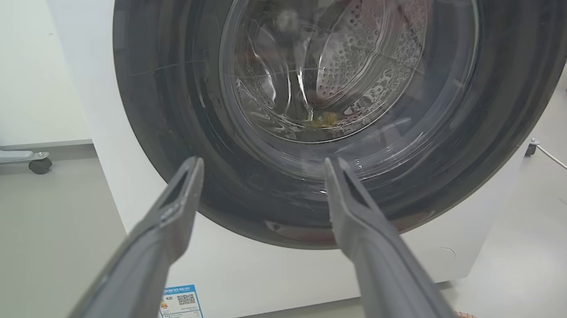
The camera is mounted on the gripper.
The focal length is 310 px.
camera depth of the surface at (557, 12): 0.342 meters.
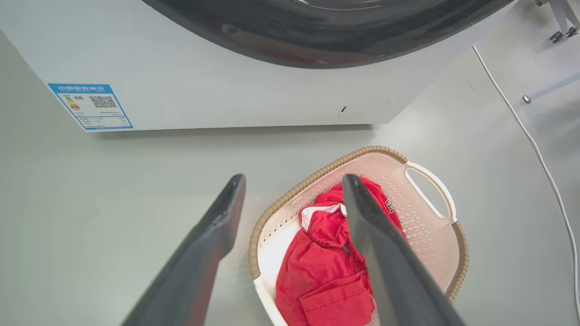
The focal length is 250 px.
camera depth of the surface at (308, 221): 0.400 meters.
